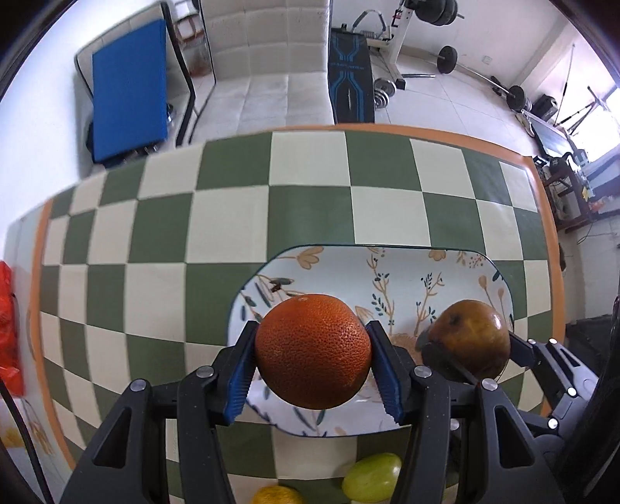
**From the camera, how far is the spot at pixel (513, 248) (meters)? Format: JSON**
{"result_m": 0.221}

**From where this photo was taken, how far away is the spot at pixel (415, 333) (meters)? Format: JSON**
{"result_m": 0.192}

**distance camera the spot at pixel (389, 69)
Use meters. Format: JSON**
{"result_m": 1.216}

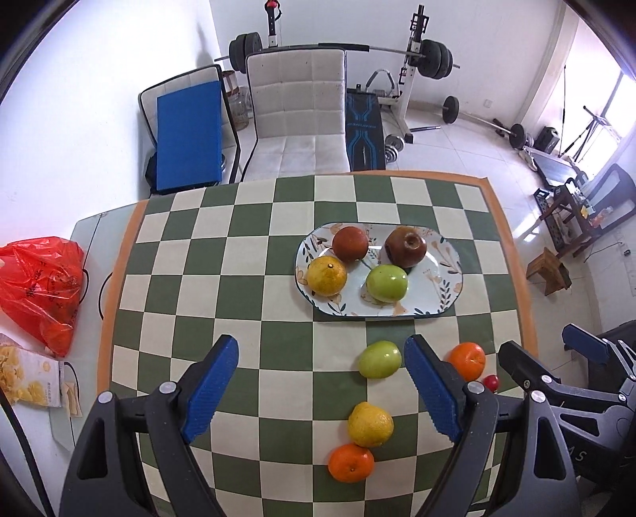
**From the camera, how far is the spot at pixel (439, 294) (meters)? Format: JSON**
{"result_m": 0.362}

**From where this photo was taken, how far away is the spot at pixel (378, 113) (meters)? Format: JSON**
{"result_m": 1.423}

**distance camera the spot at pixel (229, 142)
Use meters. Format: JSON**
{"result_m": 0.950}

